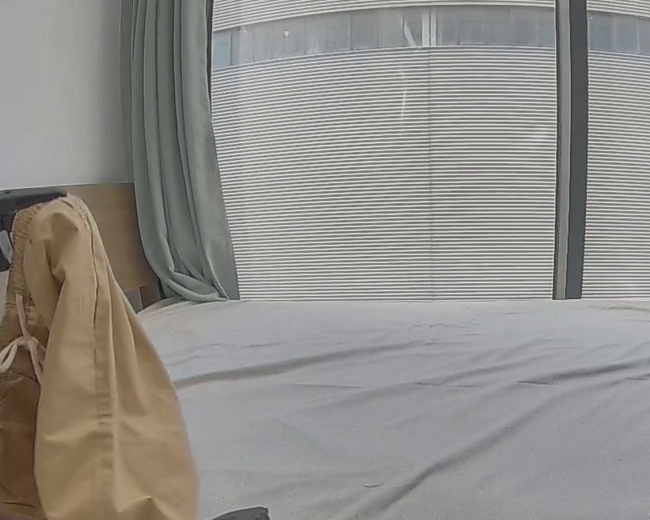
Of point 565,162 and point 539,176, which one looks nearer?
point 565,162

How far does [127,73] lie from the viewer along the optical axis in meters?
1.589

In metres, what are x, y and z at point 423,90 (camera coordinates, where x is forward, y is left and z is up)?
(1.485, -0.338, 0.641)

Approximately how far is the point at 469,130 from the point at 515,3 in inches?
21.23

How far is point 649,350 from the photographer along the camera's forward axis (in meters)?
0.776

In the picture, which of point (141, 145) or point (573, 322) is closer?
point (573, 322)

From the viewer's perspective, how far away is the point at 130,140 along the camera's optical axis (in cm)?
160.7

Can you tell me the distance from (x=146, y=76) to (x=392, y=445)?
1554 mm

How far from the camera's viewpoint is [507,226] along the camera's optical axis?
1458 mm

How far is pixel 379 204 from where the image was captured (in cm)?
158.8

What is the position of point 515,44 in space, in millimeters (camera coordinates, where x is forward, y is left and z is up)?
(1358, -657, 833)

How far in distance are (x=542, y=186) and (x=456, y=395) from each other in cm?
103.2

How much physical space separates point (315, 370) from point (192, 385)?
0.276 meters

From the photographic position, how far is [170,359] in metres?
1.080

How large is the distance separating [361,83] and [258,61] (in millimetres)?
439

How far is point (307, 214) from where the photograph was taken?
167.3cm

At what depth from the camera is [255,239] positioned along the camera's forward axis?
5.738 feet

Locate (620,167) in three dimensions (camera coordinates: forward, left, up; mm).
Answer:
(1199, -1010, 359)

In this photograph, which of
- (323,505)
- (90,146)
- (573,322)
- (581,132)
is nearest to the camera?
(323,505)

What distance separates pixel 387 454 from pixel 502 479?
0.585 ft

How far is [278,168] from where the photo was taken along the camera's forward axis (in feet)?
5.523

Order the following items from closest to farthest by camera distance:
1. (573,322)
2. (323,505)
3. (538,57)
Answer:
(323,505) → (573,322) → (538,57)

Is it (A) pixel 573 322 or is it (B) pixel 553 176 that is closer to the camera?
(A) pixel 573 322
